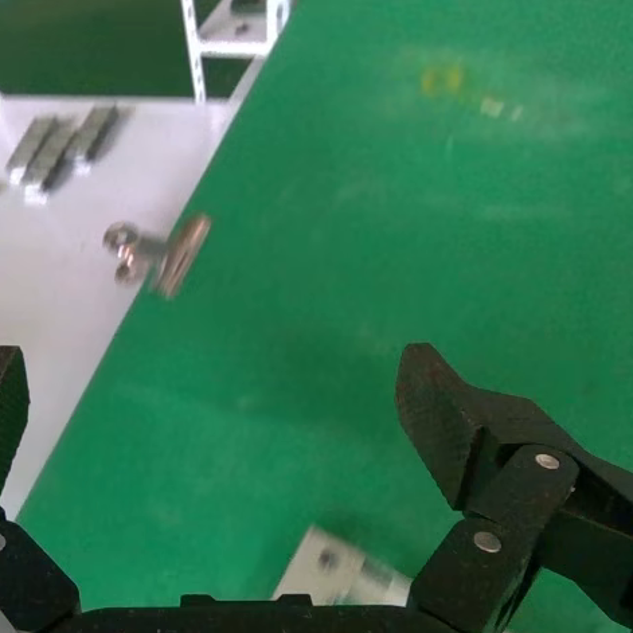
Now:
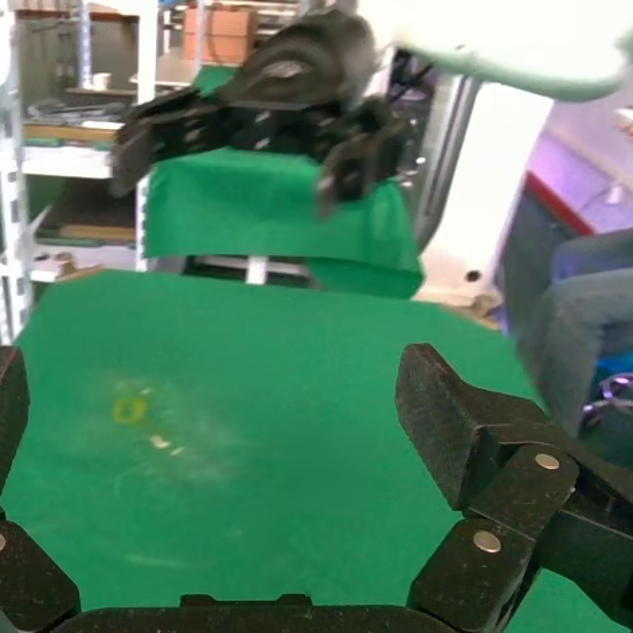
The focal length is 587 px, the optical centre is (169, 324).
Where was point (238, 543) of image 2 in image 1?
[632, 191]
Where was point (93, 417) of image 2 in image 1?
[398, 89]
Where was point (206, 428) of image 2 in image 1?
[550, 88]
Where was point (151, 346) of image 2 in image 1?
[450, 20]
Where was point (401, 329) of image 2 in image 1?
out of view
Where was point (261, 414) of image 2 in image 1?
[626, 69]
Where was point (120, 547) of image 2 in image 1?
[470, 201]
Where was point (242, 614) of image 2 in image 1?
on the gripper
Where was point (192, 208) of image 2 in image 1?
out of view
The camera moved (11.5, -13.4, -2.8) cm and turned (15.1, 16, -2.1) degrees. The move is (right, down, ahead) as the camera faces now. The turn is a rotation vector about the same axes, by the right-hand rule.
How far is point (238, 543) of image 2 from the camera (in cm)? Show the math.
In image 1: (632, 191)
Lens distortion: small
Without the rotation = (632, 191) rotated by (-15.1, -16, 2.1) degrees = (405, 368)
Shift in y = 368 - 543 = -175 px
Pixels from centre = 368 - 324 = 44 px
Depth = (focal length * move down - pixels from centre * move ahead) / shift = (587 * (-13.4) - 44 * (-2.8)) / (-175) = (-7865.8 - (-123.2)) / (-175) = -7742.6 / (-175) = 44.2 cm
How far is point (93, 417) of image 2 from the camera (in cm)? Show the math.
In image 1: (398, 89)
Lens distortion: small
Without the rotation = (398, 89) rotated by (-15.1, -16, 2.1) degrees = (219, 269)
Shift in y = 269 - 417 = -148 px
Pixels from centre = 269 - 324 = -55 px
Depth = (focal length * move down - pixels from centre * move ahead) / shift = (587 * (-13.4) - (-55) * (-2.8)) / (-148) = (-7865.8 - 154) / (-148) = -8019.8 / (-148) = 54.2 cm
